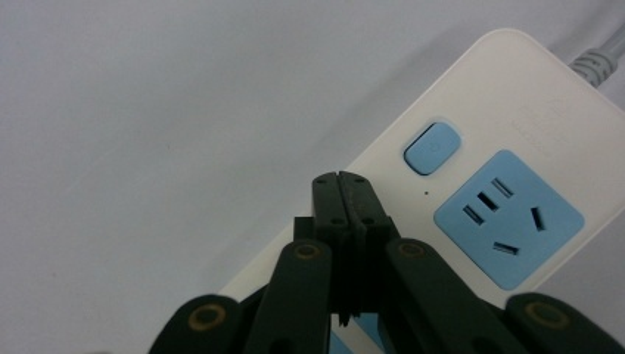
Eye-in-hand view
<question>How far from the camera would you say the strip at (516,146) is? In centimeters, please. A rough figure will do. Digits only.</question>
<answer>10</answer>
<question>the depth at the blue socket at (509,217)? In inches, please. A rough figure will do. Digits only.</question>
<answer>4</answer>
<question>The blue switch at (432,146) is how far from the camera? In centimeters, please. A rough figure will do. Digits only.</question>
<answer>11</answer>
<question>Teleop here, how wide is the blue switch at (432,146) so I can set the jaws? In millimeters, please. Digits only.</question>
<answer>12</answer>
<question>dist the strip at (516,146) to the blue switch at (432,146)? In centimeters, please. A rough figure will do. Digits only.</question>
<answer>3</answer>
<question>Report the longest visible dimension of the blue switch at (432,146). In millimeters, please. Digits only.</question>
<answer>19</answer>
